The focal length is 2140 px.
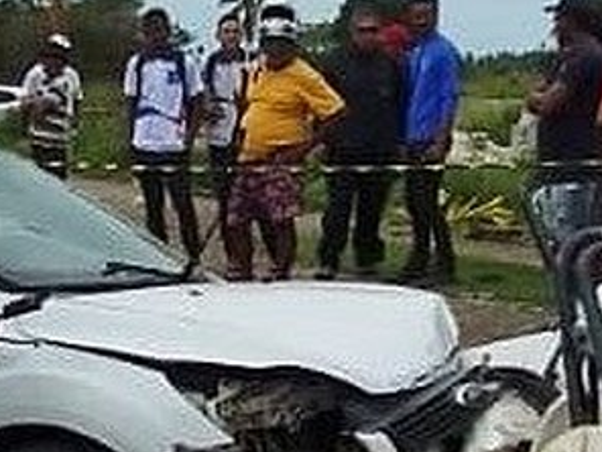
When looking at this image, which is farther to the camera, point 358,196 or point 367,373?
point 358,196

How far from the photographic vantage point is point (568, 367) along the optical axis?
4884 mm

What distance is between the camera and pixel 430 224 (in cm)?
1275

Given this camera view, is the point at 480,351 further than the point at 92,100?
No

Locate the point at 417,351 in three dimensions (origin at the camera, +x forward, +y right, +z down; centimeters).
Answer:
(594, 32, 35)

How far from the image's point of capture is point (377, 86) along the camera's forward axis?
12522 mm

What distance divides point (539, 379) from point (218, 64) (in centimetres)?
776

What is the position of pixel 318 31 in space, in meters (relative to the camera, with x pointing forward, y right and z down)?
(45.81, 0.37, -4.15)

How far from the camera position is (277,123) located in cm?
1195

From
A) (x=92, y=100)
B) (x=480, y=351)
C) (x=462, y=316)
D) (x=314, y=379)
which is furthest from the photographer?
(x=92, y=100)

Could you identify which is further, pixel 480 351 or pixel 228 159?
pixel 228 159

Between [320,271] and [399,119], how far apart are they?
3.73 feet

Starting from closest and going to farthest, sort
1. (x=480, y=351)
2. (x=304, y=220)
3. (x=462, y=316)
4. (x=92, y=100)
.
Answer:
(x=480, y=351) < (x=462, y=316) < (x=304, y=220) < (x=92, y=100)

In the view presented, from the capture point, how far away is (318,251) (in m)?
13.6

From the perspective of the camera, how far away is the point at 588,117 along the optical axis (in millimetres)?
11435

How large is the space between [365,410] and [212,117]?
8072mm

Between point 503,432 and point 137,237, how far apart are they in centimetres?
175

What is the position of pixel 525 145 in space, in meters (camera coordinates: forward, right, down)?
(20.46, 2.14, -0.77)

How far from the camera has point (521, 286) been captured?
12748 millimetres

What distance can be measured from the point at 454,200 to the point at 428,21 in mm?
5339

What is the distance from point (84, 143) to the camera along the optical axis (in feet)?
110

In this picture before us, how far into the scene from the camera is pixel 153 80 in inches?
515

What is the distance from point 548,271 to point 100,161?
79.7 ft
